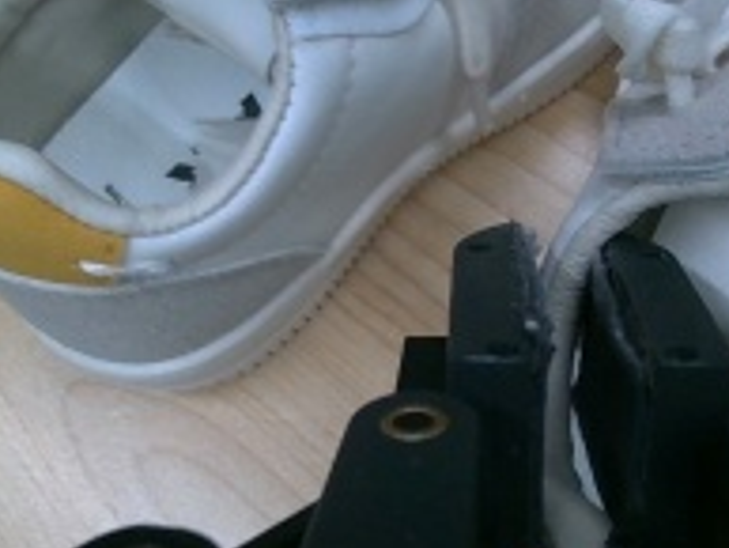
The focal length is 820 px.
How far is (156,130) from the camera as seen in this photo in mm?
159

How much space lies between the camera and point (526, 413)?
0.078m

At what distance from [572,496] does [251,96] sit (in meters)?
0.099

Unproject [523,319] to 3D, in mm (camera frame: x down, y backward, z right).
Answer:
(5, -85, 17)

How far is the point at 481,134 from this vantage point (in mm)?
160

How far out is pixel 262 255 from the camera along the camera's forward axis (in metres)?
0.128

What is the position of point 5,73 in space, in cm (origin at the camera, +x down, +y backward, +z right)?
(-3.2, -14.1, -5.7)

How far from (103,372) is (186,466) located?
1.10 inches

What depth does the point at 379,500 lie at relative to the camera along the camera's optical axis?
0.209ft

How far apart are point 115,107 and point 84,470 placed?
0.070 metres

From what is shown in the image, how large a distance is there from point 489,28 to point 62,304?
2.93 inches

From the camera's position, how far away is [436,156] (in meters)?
0.154

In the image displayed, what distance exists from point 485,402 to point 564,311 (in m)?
0.024

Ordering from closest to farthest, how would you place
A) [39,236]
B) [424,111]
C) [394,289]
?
[39,236]
[424,111]
[394,289]

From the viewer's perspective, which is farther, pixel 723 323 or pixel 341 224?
pixel 341 224

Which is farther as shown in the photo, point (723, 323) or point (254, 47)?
point (254, 47)

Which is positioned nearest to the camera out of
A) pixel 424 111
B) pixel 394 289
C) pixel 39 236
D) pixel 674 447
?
pixel 674 447

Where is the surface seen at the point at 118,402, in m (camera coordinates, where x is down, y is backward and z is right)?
(0.025, -0.171, -0.047)

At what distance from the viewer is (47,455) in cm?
17.1

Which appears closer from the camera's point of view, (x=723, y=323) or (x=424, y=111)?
(x=723, y=323)

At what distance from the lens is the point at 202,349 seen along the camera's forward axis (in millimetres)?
144

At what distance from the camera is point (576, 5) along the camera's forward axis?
0.481 feet

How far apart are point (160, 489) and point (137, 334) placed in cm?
4.4
